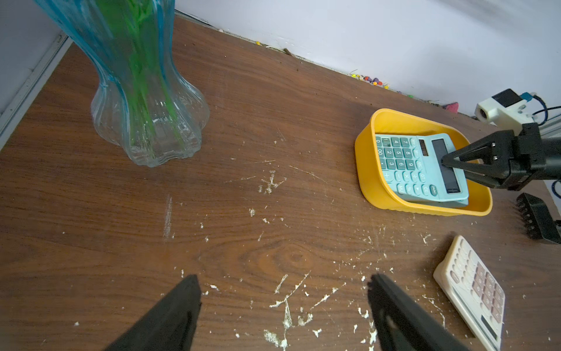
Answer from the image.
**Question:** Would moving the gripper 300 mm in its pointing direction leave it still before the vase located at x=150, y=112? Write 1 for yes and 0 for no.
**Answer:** 0

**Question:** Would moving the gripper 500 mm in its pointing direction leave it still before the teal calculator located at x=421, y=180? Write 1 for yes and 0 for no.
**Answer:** 0

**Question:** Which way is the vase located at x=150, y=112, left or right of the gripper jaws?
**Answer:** left

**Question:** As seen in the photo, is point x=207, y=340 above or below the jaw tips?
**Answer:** below

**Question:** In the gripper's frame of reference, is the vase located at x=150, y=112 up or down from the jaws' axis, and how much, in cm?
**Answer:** 5.1 cm up

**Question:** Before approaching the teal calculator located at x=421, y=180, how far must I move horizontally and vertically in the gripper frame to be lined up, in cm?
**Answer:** 23.6 cm right / 7.3 cm down

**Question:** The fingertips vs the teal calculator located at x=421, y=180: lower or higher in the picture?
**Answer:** lower

